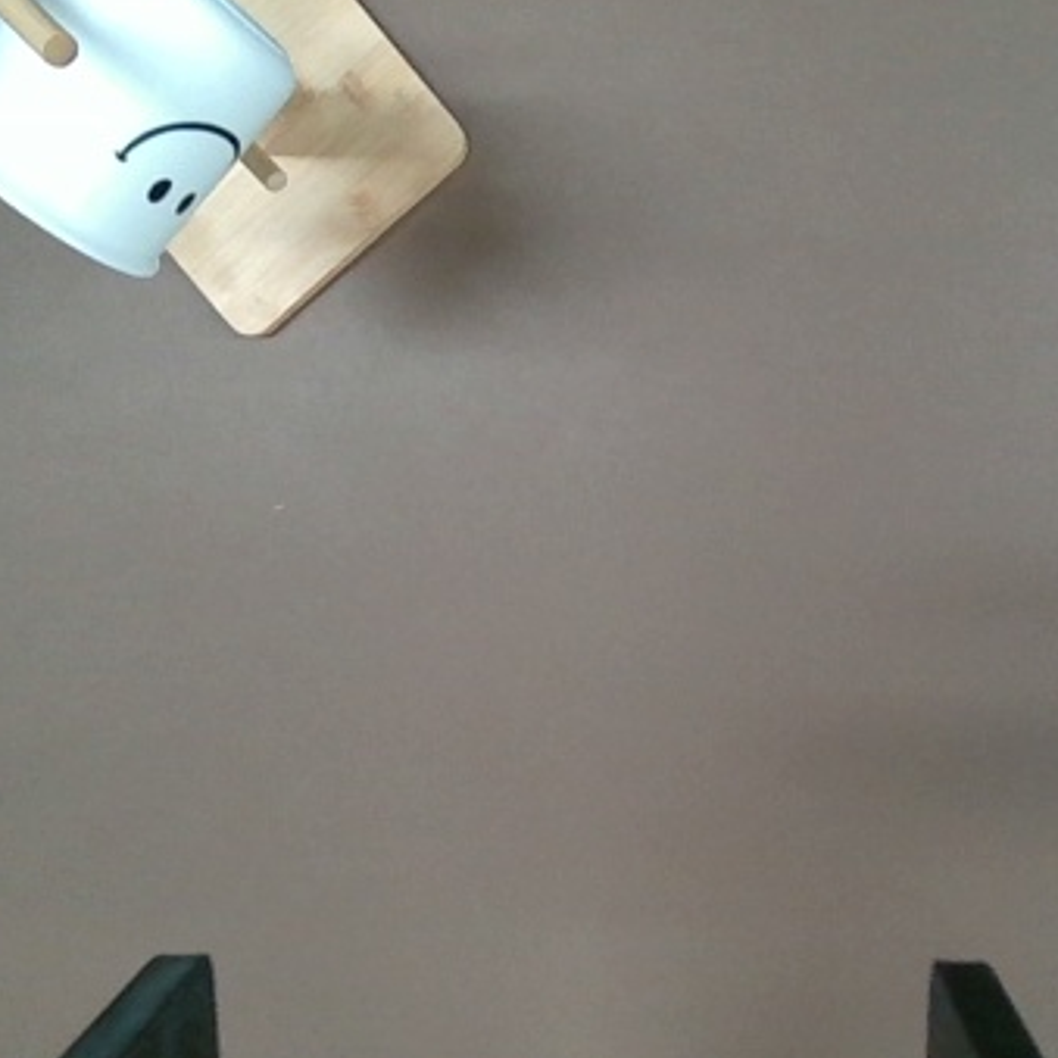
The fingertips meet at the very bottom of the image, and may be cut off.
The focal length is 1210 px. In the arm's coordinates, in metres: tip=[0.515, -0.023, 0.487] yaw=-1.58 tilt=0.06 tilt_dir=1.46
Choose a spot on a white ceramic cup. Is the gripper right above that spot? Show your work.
White ceramic cup: at (110, 148)
Spot straight below the gripper: (684, 607)
Gap right in the image ≈ -0.163 m
Gap up in the image ≈ 0.175 m
Image right, in the arm's axes = (cos(yaw), sin(yaw)) = (cos(-1.58), sin(-1.58)) = (-0.009, -1.000)
Image up, in the arm's axes = (-sin(yaw), cos(yaw)) = (1.000, -0.009)
Move = gap right · image right + gap up · image up = -0.163 · (-0.009, -1.000) + 0.175 · (1.000, -0.009) = (0.176, 0.161) m
Target = tip + move = (0.515, -0.023) + (0.176, 0.161) = (0.691, 0.138) m
Length of the move = √(0.176² + 0.161²) = 0.239 m
Lined up (within 0.02 m)? 0.239 ≥ 0.02, so no
